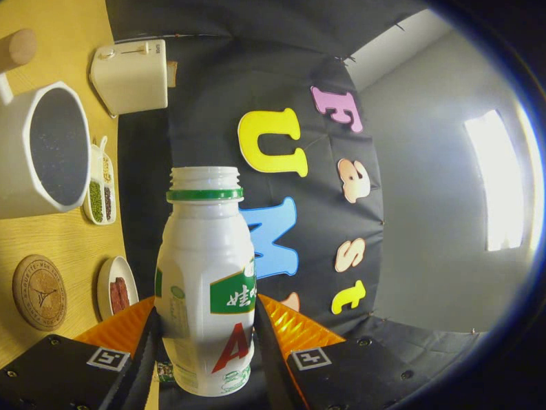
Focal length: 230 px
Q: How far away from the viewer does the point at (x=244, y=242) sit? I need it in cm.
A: around 10.9 cm
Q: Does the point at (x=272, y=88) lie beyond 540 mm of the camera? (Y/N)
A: Y
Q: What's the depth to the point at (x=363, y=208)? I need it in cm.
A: around 114.6 cm
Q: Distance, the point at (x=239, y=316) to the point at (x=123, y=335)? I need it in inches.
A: around 2.3 in
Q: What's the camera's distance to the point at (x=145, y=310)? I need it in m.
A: around 0.101 m
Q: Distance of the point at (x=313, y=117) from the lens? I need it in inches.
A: around 41.8 in
